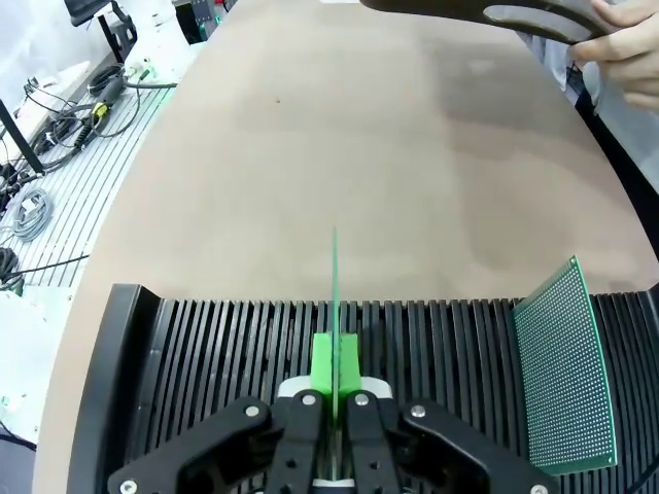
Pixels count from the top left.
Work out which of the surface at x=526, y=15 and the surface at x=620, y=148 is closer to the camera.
the surface at x=526, y=15

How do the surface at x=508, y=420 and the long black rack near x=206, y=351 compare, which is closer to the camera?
the surface at x=508, y=420

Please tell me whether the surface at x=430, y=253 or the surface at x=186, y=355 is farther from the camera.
the surface at x=430, y=253

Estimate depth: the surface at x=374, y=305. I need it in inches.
10.2in

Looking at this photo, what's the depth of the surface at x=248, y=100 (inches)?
18.1in

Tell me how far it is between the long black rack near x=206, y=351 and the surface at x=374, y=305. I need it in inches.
4.9in

